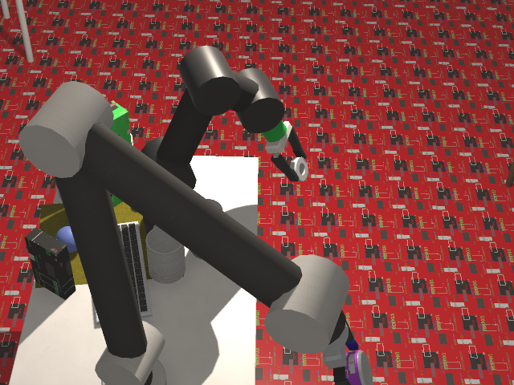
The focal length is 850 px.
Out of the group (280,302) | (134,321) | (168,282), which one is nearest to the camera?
(280,302)

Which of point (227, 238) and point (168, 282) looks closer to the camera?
point (227, 238)

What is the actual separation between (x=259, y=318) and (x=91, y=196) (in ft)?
5.116

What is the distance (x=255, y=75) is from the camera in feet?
6.726

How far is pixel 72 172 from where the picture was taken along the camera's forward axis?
1.335 metres

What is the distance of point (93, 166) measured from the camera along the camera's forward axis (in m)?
1.324

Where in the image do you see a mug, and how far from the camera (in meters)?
[167,262], 2.020 meters

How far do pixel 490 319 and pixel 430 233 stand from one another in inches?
16.42

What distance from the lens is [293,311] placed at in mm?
1281

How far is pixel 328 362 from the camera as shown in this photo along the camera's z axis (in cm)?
141.8

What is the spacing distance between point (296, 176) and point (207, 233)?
91.3 centimetres

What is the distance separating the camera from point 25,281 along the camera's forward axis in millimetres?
2967

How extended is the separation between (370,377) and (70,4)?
311.4 cm

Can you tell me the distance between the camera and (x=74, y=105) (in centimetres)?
132.5

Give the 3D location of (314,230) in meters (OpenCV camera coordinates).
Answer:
(0.215, 0.143, 3.176)

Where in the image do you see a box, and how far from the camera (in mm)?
(50, 263), 1953 mm

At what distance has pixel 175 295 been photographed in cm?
205.2

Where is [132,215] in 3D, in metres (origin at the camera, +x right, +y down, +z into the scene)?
(-0.326, 0.060, 2.232)
